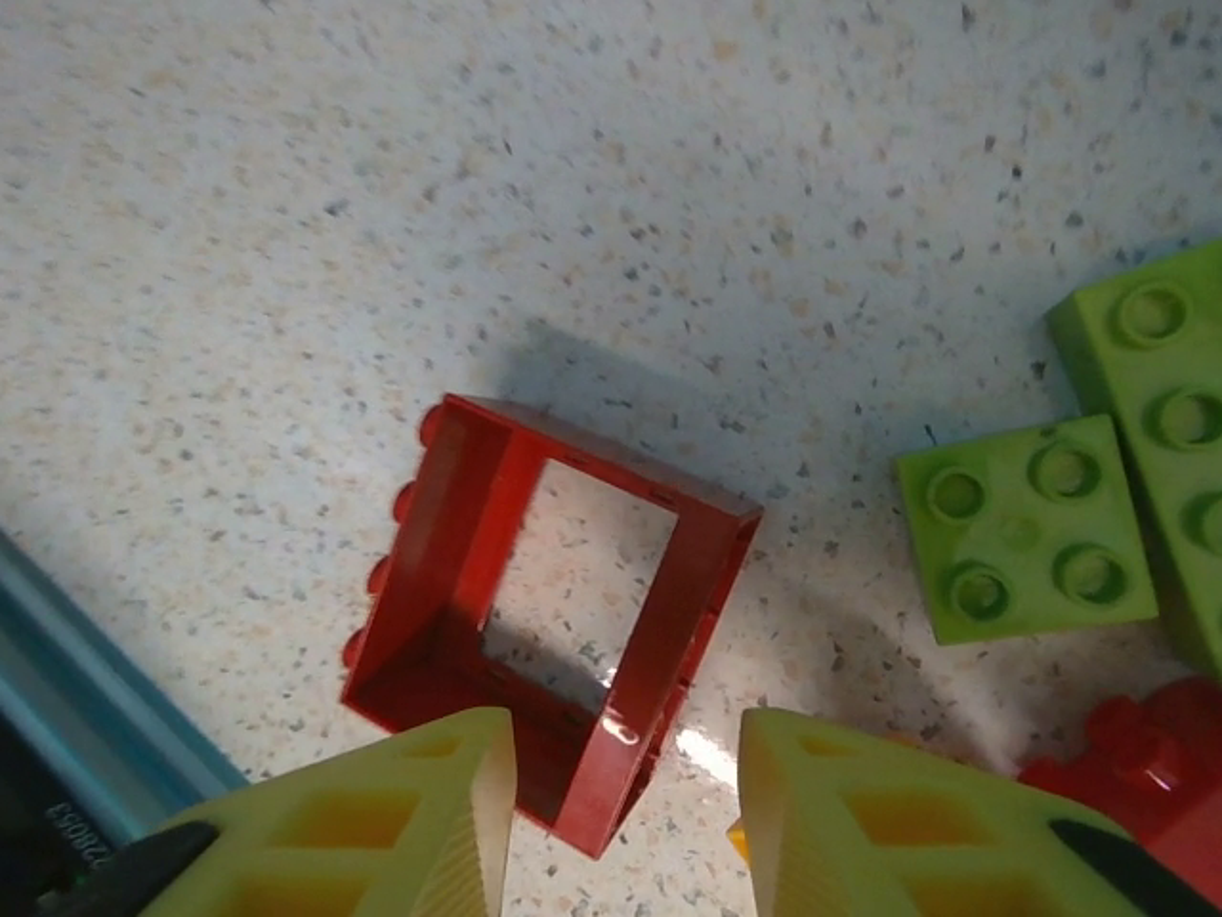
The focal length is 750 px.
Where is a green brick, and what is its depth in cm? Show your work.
Pixel: (1024, 530)
Edges: (1006, 433), (1045, 630)
Span in pixels = sqrt((1045 - 1006)^2 + (630 - 433)^2) = 201 px
True span: about 3.1 cm
Depth = focal length * true span / span in pixels = 750 * 3.1 / 201 = 11.6 cm
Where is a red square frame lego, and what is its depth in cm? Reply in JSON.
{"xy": [417, 663], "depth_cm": 16.1}
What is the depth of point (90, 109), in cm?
20.4
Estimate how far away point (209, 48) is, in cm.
19.0
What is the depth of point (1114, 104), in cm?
12.7
